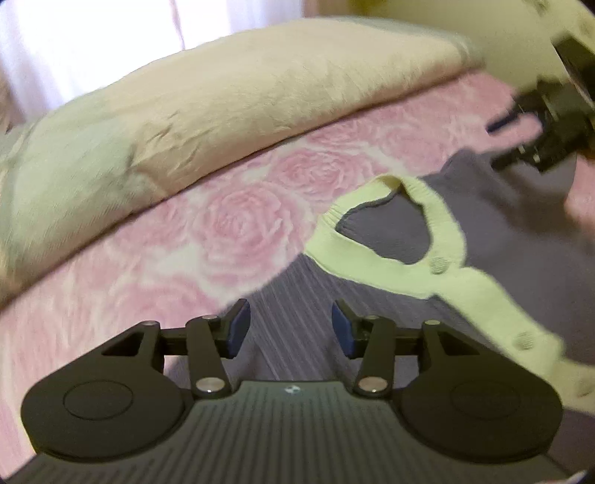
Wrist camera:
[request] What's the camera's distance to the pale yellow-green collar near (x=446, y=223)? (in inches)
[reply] 10.1
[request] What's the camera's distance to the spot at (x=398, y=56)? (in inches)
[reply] 18.9
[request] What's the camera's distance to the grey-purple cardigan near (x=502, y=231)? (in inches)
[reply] 9.5
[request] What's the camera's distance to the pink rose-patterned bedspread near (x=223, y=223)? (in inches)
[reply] 11.7
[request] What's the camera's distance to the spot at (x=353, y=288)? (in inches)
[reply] 8.7
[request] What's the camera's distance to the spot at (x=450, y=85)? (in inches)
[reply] 23.1
